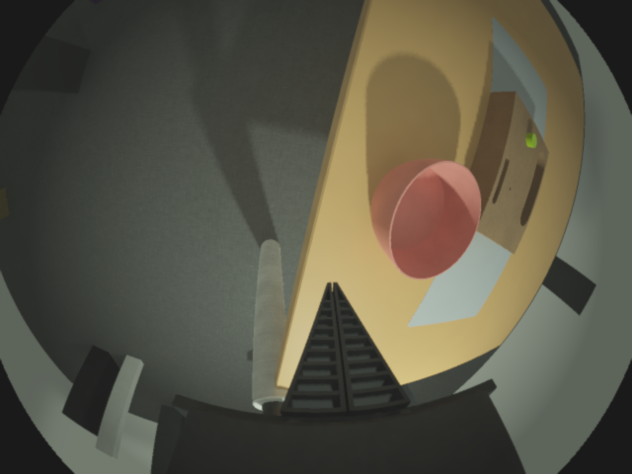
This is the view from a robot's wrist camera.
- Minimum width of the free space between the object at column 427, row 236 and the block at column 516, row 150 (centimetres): 1.6
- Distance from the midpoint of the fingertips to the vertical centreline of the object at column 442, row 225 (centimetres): 11.4
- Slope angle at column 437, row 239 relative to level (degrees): 77
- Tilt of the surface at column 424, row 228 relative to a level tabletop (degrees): 0
